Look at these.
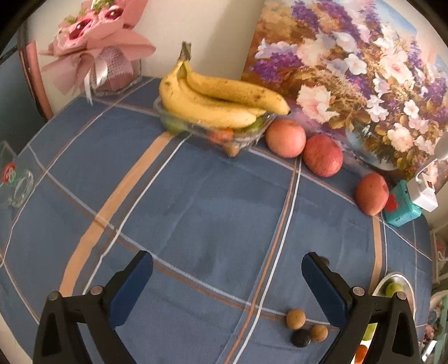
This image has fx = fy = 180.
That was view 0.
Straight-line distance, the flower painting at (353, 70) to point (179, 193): 35.7cm.
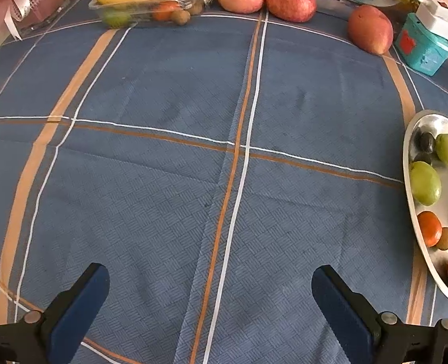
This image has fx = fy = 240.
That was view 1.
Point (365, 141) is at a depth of 22.6cm.
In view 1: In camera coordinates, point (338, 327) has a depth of 7.6cm.
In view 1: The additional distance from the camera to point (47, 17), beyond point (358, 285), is 16.5cm.
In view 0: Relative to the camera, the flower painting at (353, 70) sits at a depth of 20.4cm.
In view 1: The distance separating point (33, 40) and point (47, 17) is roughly 7.9cm.
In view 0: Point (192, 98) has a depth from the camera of 27.4cm.
